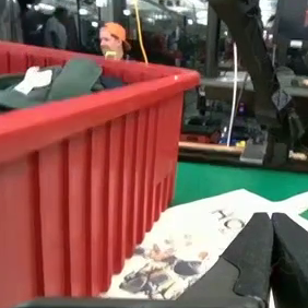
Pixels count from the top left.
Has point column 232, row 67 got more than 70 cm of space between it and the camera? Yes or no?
yes
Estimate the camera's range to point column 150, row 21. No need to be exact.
around 343 cm
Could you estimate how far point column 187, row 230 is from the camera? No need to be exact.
around 49 cm
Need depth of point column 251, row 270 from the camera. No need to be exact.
around 7 cm
